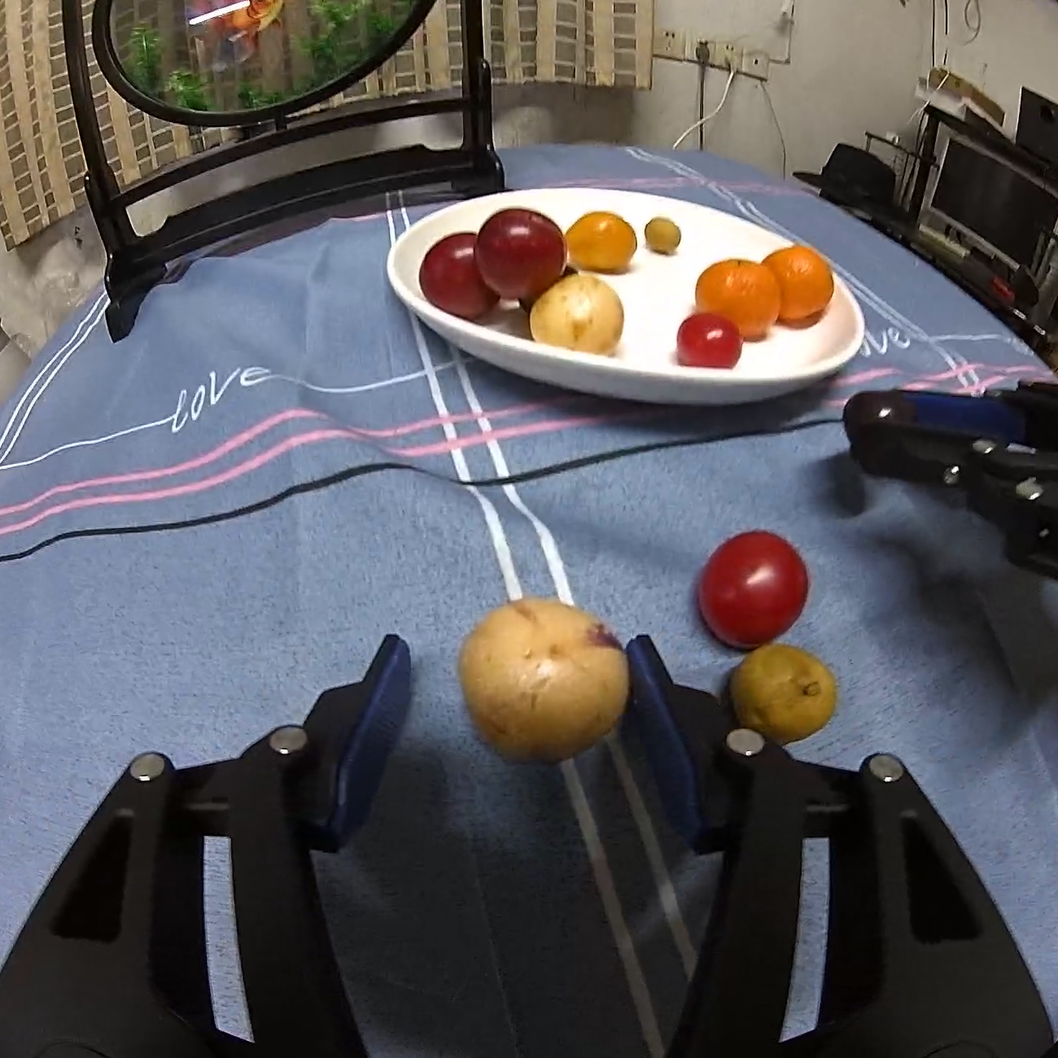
A tight bounding box around the red tomato at column 754, row 587 must grow to also include the pale yellow fruit at column 544, row 679. Which side edge has to be pushed outward, the right or left one?
[A] right
[B] left
[B] left
If the red tomato at column 754, row 587 tows the pale yellow fruit at column 544, row 679 behind it, which way is the pair heading in the image, left or right?
[A] right
[B] left
[A] right
A person stands in front of the camera, facing it. Which of their hands, right or left, is nearer to the small yellowish fruit at column 784, row 692?
[A] right
[B] left
[B] left
